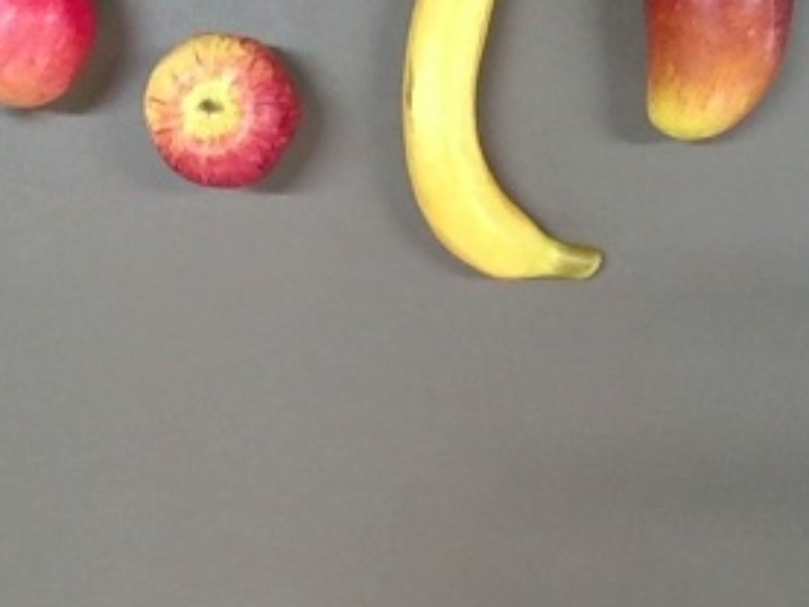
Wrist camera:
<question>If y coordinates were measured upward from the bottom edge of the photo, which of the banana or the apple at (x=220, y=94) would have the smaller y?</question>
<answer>The banana</answer>
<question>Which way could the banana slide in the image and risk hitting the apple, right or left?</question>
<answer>Left</answer>
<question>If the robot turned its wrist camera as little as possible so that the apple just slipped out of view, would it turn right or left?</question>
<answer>Right</answer>
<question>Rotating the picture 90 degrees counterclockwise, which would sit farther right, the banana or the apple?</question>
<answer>The banana</answer>
